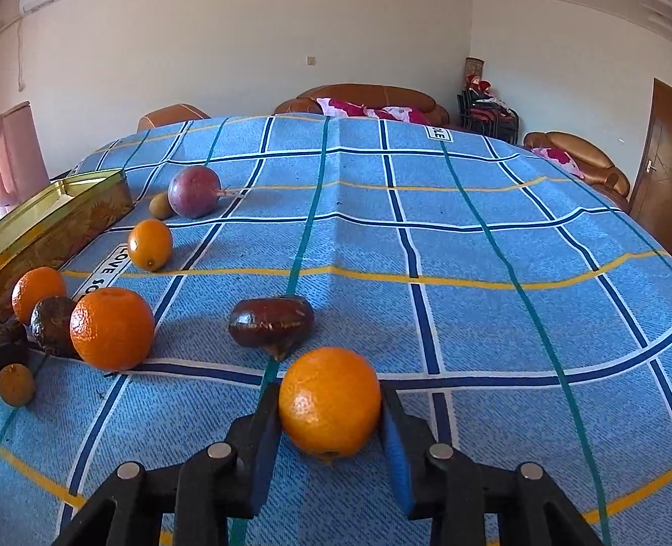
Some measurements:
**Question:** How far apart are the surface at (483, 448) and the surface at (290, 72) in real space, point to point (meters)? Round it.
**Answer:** 3.01 m

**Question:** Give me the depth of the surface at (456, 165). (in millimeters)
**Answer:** 346 mm

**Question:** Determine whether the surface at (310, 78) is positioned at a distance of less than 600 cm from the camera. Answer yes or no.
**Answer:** Yes

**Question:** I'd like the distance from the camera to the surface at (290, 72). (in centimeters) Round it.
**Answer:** 238 cm

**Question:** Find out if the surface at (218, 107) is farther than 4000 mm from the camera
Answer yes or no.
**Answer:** No

